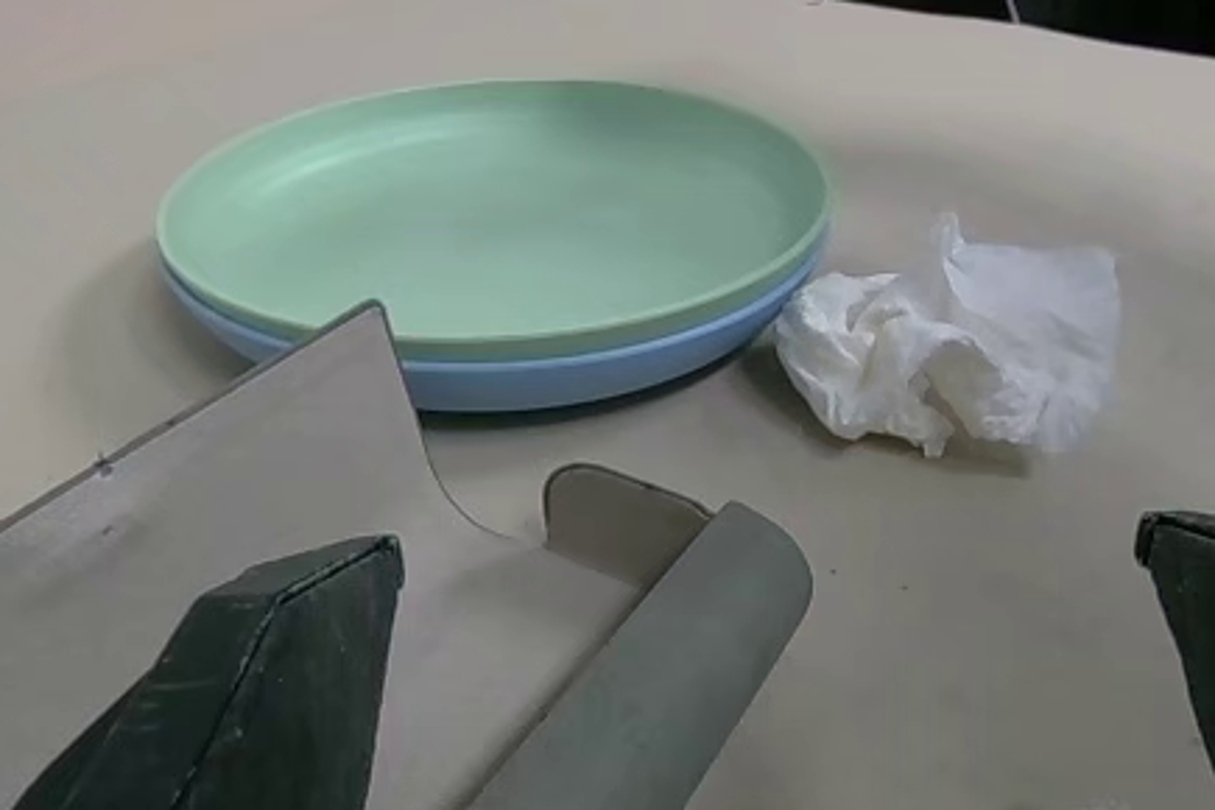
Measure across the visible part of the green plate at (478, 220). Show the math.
Actual span: about 18.1 cm
Edges: (160, 220), (825, 220)
Apparent span = 825 - 160 = 665 px
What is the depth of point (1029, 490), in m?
0.244
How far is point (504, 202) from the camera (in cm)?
35.6
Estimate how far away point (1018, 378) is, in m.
0.257
